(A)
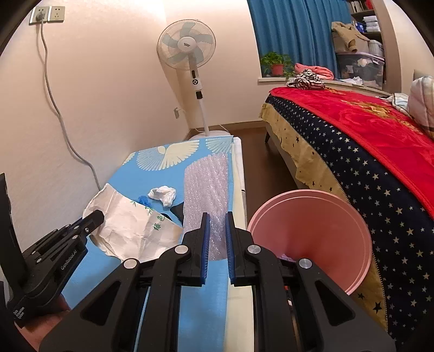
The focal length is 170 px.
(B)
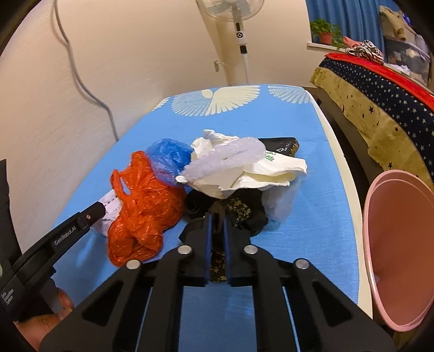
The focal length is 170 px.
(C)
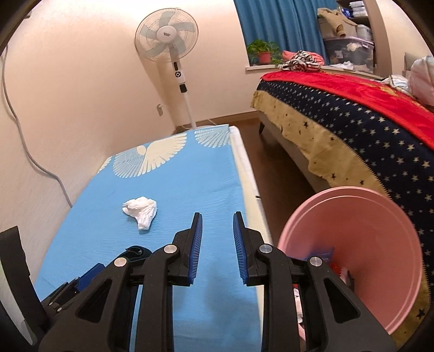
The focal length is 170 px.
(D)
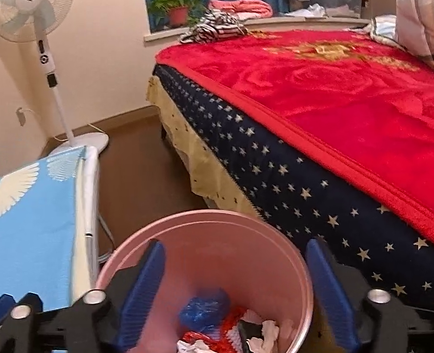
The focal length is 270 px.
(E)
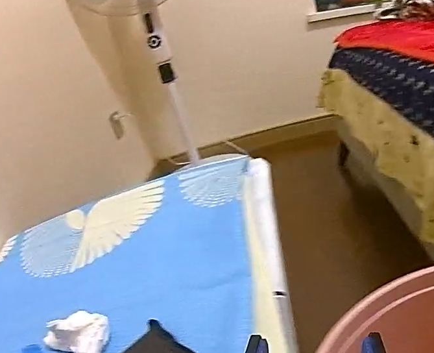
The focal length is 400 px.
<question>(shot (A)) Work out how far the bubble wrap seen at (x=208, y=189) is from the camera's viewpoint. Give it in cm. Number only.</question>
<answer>13.6</answer>
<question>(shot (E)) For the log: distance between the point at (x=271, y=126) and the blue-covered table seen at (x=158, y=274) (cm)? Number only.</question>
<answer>129.6</answer>
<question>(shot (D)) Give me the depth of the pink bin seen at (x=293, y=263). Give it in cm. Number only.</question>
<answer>29.7</answer>
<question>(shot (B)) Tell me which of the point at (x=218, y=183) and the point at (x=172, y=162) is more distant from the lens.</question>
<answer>point at (x=172, y=162)</answer>
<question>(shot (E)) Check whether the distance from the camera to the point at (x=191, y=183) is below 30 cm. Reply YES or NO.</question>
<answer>NO.</answer>
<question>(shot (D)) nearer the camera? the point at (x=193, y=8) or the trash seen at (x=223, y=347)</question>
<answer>trash seen at (x=223, y=347)</answer>
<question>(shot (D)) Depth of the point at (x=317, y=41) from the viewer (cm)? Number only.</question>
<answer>78.2</answer>
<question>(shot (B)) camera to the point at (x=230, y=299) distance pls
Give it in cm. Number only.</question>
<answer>10.9</answer>
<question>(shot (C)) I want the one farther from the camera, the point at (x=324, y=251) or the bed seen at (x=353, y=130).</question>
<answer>point at (x=324, y=251)</answer>
